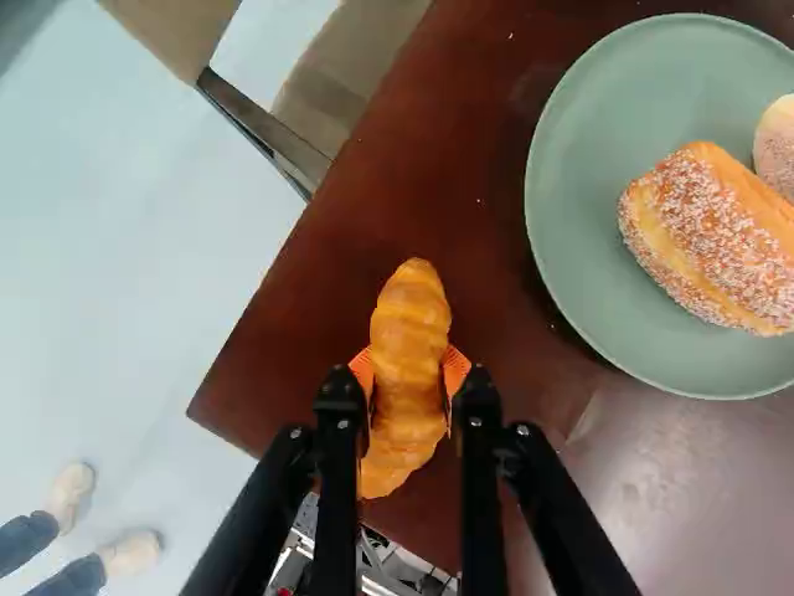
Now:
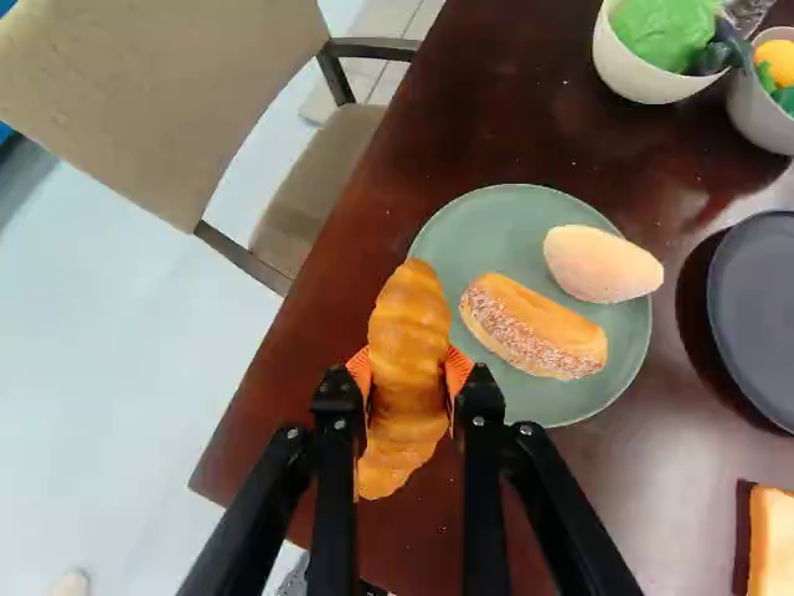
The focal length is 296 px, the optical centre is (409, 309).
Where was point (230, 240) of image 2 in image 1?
[247, 99]
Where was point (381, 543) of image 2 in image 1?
[449, 520]
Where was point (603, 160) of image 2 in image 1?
out of view
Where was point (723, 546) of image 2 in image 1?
out of view
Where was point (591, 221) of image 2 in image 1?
out of view
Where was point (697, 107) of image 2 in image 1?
out of view
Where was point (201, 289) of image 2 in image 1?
[208, 187]
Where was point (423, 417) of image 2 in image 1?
moved
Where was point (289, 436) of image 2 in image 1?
on the gripper
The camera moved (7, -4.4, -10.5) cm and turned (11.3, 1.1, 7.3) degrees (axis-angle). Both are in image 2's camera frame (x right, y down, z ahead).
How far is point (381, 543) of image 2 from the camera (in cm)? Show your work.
Match in image 1: (449, 520)
Lens distortion: small
Corrected for the turn = (449, 520) rotated by (-11.3, -1.1, -7.3) degrees = (486, 614)
Shift in x = 486 - 381 = 105 px
Pixels from centre = 486 - 409 = 77 px
Depth = (focal length * move right - pixels from centre * move ahead) / shift = (296 * 7 - 77 * (-10.5)) / 105 = (2072 - (-808.5)) / 105 = 2880.5 / 105 = 27.4 cm
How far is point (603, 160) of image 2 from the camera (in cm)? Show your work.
Match in image 1: out of view, so can't triangulate
Estimated depth: about 35.9 cm
